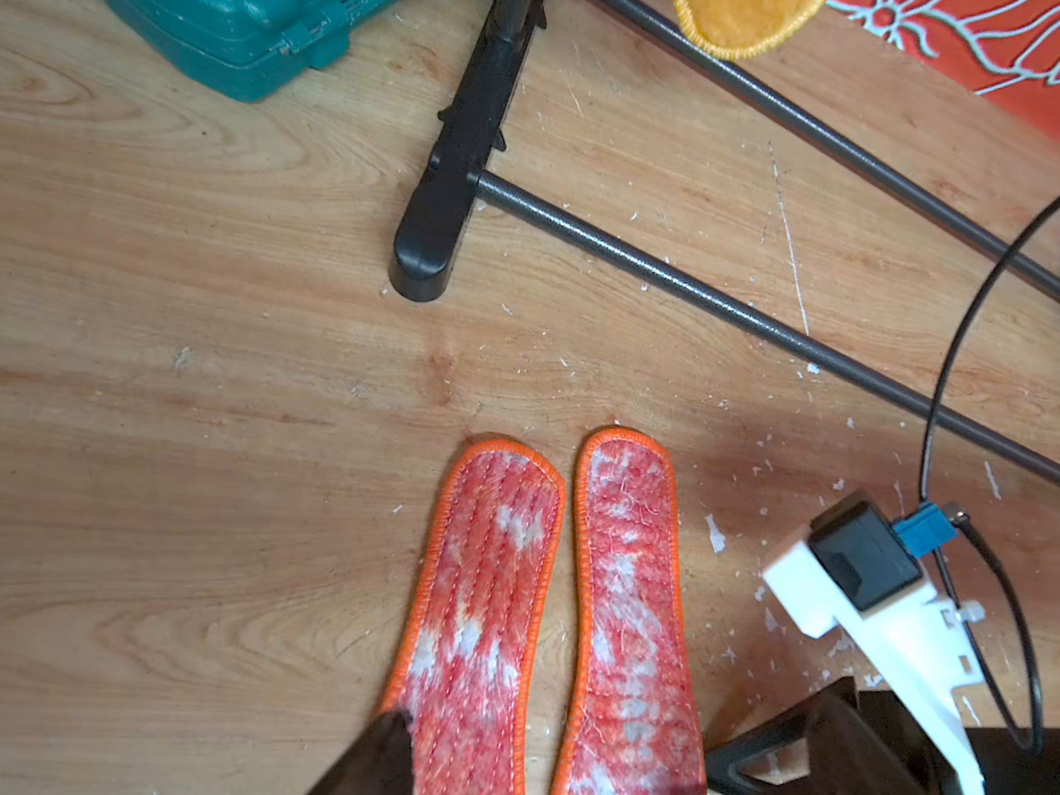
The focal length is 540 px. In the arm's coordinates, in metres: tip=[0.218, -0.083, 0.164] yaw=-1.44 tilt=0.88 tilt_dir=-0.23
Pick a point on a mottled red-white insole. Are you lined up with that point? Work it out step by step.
Mottled red-white insole: at (466, 651)
Spot straight below the gripper: (453, 676)
Offset right in the image ≈ 0.004 m
Offset up in the image ≈ 0.009 m
Image right, in the arm's axes = (cos(yaw), sin(yaw)) = (cos(-1.44), sin(-1.44)) = (0.130, -0.991)
Image up, in the arm's axes = (-sin(yaw), cos(yaw)) = (0.991, 0.130)
Move = offset right · image right + offset up · image up = 0.004 · (0.130, -0.991) + 0.009 · (0.991, 0.130) = (0.009, -0.003) m
New position = tip + move = (0.218, -0.083) + (0.009, -0.003) = (0.227, -0.086) m
Length of the move = √(0.009² + (-0.003)²) = 0.009 m
Lined up (within 0.02 m)? 0.009 < 0.02, so yes
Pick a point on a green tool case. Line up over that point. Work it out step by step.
Green tool case: at (241, 26)
Spot straight below the gripper: (453, 676)
Offset right in the image ≈ -0.112 m
Offset up in the image ≈ 0.237 m
Image right, in the arm's axes = (cos(yaw), sin(yaw)) = (cos(-1.44), sin(-1.44)) = (0.130, -0.991)
Image up, in the arm's axes = (-sin(yaw), cos(yaw)) = (0.991, 0.130)
Move = offset right · image right + offset up · image up = -0.112 · (0.130, -0.991) + 0.237 · (0.991, 0.130) = (0.220, 0.142) m
New position = tip + move = (0.218, -0.083) + (0.220, 0.142) = (0.438, 0.059) m
Length of the move = √(0.220² + 0.142²) = 0.262 m
Lined up before moving (within 0.02 m)? 0.262 ≥ 0.02, so no
